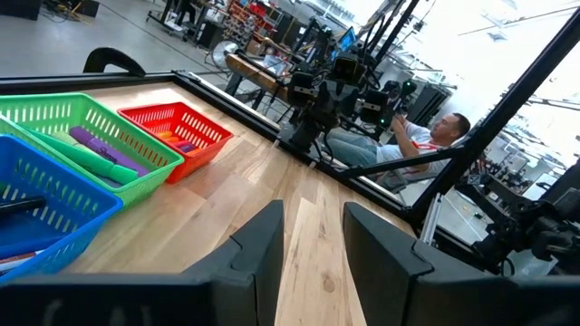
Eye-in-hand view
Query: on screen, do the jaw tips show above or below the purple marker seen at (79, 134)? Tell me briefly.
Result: The jaw tips appear below the purple marker seen at (79, 134) in the image.
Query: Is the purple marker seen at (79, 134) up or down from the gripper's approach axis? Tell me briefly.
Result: It's down in the gripper's frame.
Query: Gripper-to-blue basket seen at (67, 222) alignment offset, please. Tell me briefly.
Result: Translate 20.1cm left and 7.4cm down.
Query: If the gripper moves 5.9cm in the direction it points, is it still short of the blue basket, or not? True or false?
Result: True.
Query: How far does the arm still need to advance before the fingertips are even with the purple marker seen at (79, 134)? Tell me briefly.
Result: About 22.5cm, forward only.
